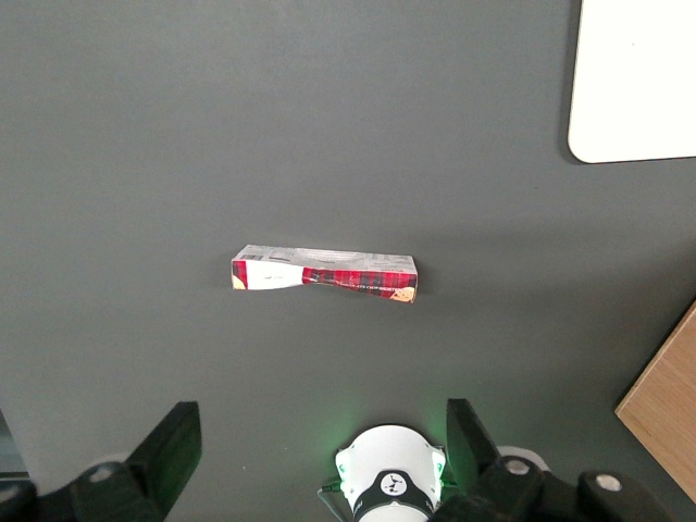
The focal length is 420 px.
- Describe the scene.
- A narrow red and white box lies near the middle of a plain grey surface. A white panel with a rounded corner is at the top right, and a wooden object is at the right edge. Dark gripper parts and a white device with a green glow are at the bottom.
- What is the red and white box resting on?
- The box is resting on the grey surface.
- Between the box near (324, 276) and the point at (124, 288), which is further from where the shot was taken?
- That would be the point at (124, 288).
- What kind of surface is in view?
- It is a plain, smooth grey surface.
